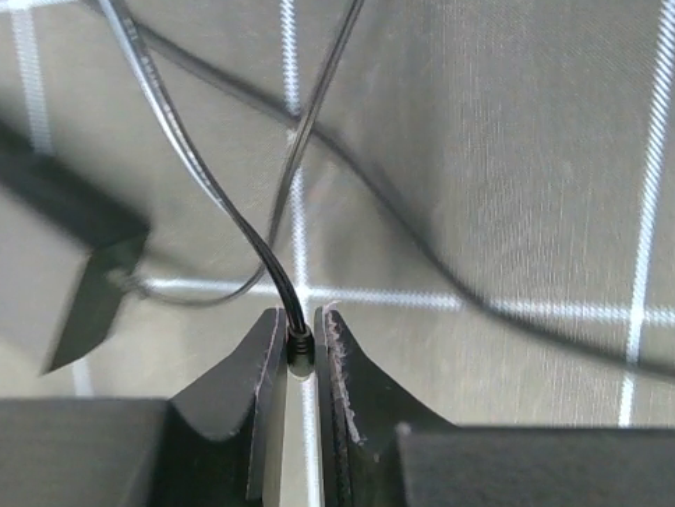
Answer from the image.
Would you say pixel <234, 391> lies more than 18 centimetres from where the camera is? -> no
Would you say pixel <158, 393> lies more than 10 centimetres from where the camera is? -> yes
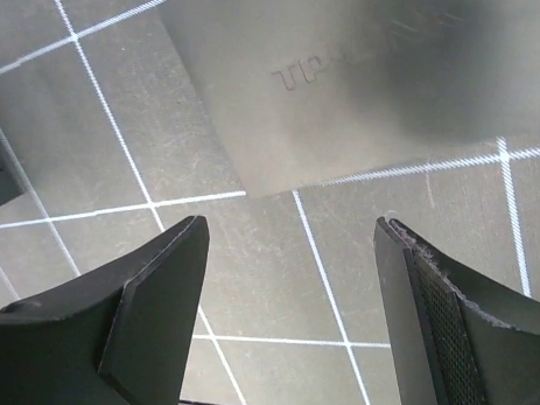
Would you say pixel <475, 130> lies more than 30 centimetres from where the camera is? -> no
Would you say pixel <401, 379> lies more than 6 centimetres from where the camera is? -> yes
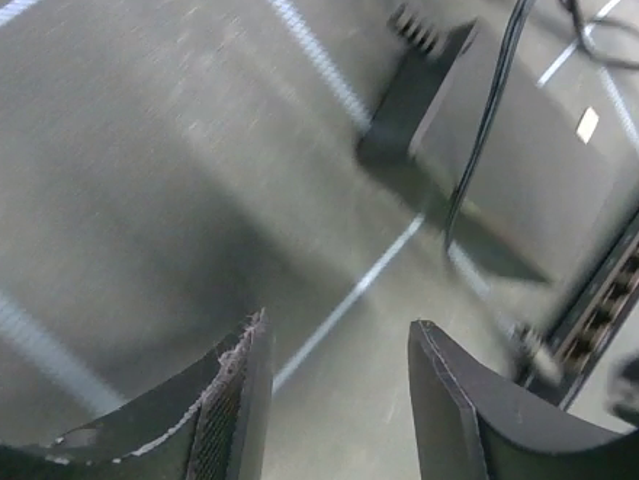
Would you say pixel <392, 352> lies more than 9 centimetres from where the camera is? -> yes
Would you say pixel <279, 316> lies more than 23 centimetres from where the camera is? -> no
